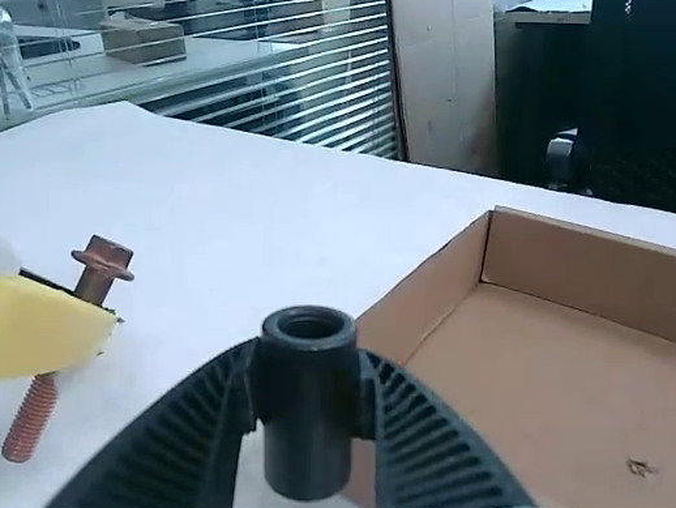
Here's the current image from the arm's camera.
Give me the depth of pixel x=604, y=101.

66.8cm

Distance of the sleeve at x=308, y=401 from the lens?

11.8cm

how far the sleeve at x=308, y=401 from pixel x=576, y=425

14.3cm

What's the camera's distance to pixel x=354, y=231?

37.4cm

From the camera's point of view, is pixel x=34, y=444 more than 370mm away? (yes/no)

no

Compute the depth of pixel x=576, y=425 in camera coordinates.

22.0cm

